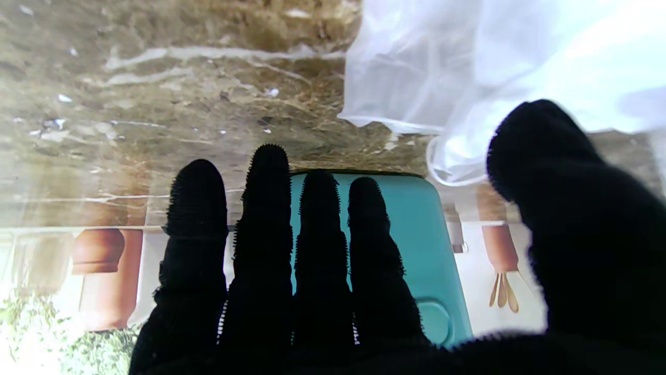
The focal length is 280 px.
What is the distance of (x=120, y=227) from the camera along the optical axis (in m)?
0.47

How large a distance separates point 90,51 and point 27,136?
3.82 inches

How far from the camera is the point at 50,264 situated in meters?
0.46

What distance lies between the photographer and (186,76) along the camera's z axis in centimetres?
10.8

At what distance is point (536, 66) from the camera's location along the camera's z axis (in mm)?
109

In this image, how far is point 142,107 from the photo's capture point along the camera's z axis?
0.13 m

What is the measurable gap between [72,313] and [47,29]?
53.9 cm

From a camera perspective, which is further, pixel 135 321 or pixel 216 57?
pixel 135 321

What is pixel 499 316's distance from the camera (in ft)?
1.90

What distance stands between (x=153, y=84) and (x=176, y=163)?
0.293 ft

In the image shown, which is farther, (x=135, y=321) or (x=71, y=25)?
(x=135, y=321)

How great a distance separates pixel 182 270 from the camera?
0.303 ft

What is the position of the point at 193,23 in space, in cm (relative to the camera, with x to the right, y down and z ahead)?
(-3.9, -4.9, 8.6)

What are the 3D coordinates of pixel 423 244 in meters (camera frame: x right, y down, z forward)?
(0.074, 0.043, 0.210)

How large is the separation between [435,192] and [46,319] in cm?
60.2

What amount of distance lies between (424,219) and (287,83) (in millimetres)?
155

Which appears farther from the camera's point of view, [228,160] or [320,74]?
[228,160]

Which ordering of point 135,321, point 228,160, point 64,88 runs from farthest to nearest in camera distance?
point 135,321 > point 228,160 > point 64,88

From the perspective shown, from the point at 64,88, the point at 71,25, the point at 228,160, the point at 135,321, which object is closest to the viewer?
the point at 71,25

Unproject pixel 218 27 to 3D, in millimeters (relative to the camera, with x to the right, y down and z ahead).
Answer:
(-32, -49, 88)

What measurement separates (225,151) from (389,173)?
5.04 inches

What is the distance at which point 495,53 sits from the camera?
10.2cm

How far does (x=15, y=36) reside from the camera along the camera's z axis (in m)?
0.09
